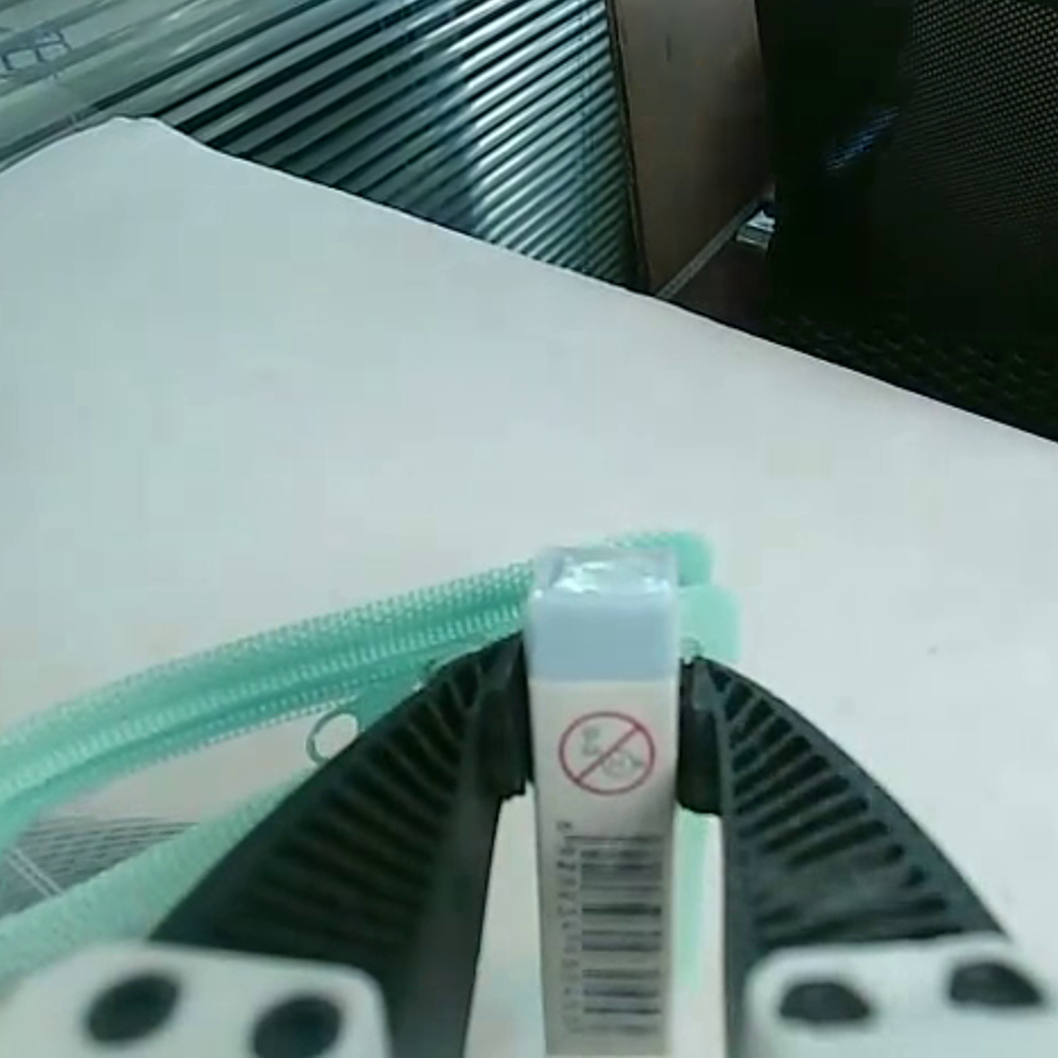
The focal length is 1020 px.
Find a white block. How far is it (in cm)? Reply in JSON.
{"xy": [608, 798], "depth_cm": 12.8}
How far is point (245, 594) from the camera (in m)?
0.420
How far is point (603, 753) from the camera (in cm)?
12.5
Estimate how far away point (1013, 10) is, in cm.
49.0
